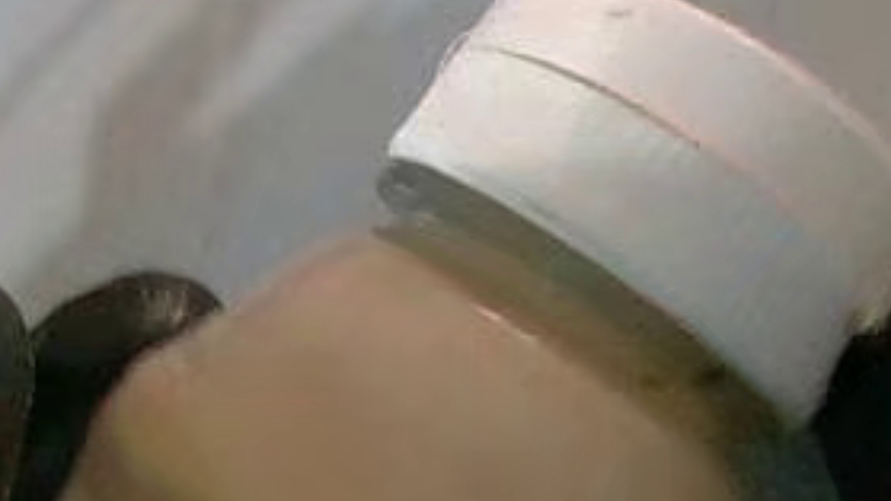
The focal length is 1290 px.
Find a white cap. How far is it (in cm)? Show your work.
Pixel: (669, 161)
Opposite edges: (469, 30), (889, 305)
Span in the image = sqrt((889 - 469)^2 + (305 - 30)^2) = 502 px
Actual span ≈ 3.5 cm
Depth = focal length * actual span / span in the image = 1290 * 3.5 / 502 = 9.0 cm
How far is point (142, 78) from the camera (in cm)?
19.9
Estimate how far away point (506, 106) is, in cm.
8.9
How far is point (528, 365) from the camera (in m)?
0.086
